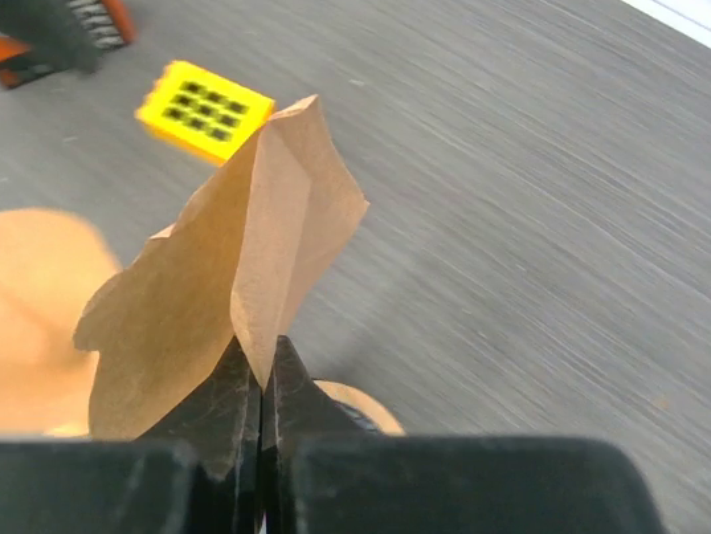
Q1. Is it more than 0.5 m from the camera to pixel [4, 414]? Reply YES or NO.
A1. NO

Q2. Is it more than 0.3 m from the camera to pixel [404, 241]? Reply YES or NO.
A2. YES

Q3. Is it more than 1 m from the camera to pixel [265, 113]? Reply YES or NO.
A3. NO

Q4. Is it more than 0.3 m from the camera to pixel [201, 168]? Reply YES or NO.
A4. YES

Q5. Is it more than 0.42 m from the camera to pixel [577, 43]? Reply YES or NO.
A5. YES

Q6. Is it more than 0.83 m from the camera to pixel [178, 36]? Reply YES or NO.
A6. NO

